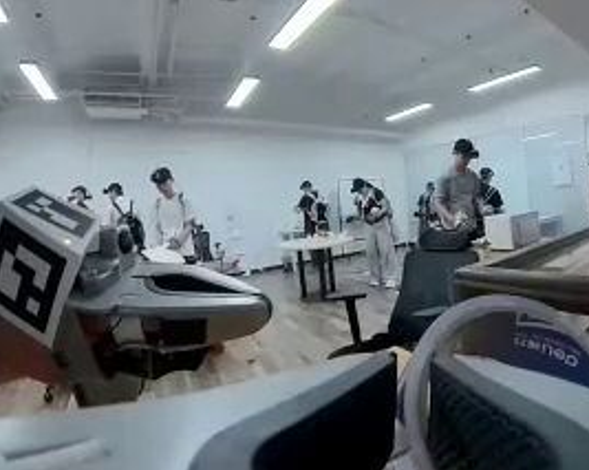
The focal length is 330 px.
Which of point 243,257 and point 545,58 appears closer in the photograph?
point 545,58

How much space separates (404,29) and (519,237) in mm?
3338

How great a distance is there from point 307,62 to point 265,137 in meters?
1.756

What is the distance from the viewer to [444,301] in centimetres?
168.9

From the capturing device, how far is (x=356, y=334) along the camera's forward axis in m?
1.877

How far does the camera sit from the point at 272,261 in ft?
22.629

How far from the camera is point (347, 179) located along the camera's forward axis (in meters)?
6.948

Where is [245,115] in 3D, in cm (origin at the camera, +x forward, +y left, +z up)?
(622.0, 97.1, 217.5)

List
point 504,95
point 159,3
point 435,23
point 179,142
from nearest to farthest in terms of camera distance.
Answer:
point 159,3
point 435,23
point 504,95
point 179,142

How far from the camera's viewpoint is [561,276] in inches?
23.25

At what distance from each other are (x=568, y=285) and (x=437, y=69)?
19.602 feet

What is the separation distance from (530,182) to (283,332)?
4.409 meters

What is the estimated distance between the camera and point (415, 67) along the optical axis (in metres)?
5.380

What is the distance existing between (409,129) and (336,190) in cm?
197.2

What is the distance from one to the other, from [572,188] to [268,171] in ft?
18.240

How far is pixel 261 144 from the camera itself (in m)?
6.661

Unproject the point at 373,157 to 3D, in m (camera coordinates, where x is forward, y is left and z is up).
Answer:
(6.887, -1.638, 1.655)

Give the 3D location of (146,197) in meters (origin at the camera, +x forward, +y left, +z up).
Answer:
(6.206, 2.677, 0.625)

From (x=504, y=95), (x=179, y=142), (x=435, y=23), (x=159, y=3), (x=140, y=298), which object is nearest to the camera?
(x=140, y=298)

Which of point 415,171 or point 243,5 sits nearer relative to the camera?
point 243,5

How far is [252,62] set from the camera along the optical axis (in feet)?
17.888

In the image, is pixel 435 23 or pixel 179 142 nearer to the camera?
pixel 435 23

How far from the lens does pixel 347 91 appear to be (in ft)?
21.740
